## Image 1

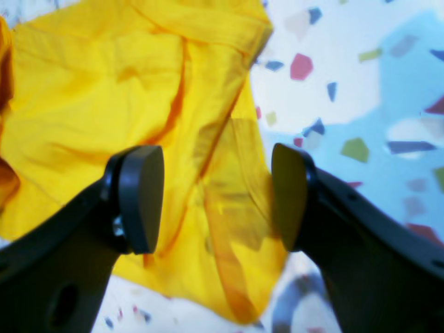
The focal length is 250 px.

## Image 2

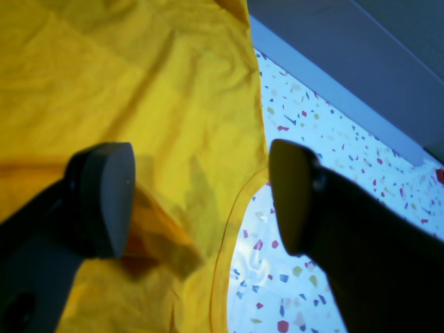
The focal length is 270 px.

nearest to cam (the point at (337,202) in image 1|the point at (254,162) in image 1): point at (337,202) in image 1
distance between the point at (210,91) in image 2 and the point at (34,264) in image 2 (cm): 31
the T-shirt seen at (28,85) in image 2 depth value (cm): 23
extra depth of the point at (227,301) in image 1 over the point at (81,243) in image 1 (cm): 9
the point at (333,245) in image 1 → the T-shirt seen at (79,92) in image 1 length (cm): 21
